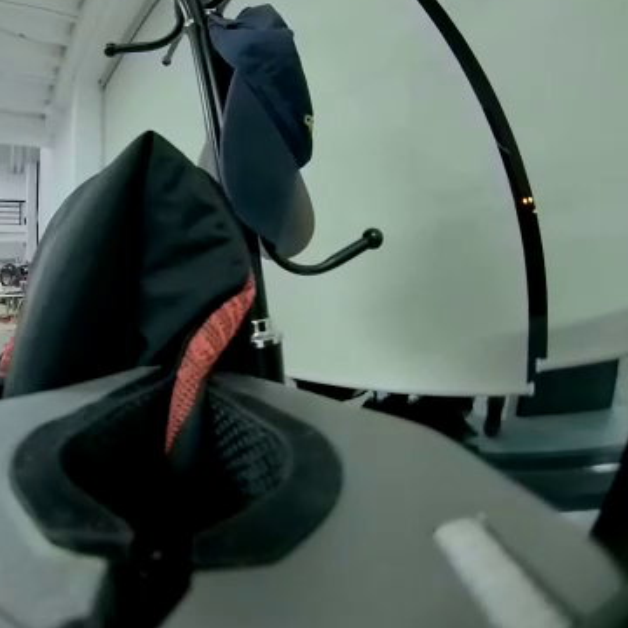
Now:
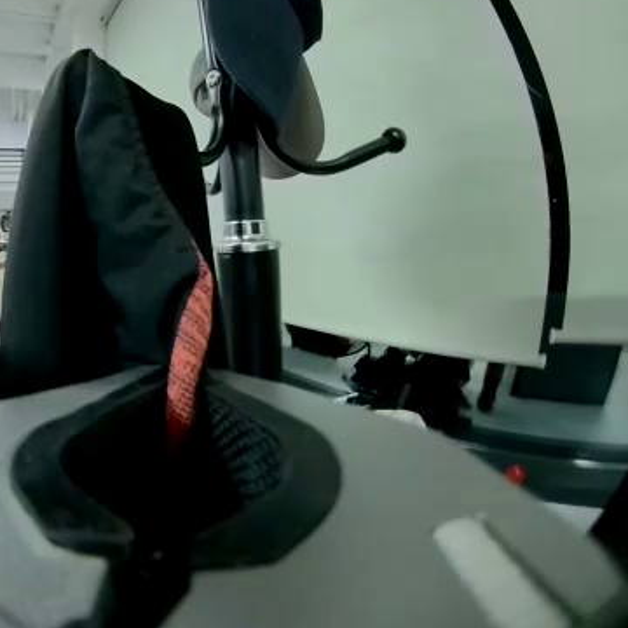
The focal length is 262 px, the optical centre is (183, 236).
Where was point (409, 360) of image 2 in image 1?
[411, 399]
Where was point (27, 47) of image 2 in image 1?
[27, 106]
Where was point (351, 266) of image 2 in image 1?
[347, 322]
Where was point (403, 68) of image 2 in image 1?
[382, 139]
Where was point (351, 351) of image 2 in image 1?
[355, 395]
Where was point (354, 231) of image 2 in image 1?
[347, 290]
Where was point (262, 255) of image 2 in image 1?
[268, 349]
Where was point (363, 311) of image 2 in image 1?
[361, 362]
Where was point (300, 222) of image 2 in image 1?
[297, 283]
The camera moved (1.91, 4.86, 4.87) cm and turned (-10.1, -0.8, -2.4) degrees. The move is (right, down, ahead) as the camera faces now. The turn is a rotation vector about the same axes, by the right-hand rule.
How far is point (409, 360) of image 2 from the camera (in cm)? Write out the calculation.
Match in image 1: (411, 399)
Lens distortion: too large to triangulate
Estimated depth ≈ 56.6 cm
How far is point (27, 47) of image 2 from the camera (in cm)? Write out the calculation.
Match in image 1: (27, 106)
Lens distortion: too large to triangulate
Estimated depth ≈ 204.1 cm
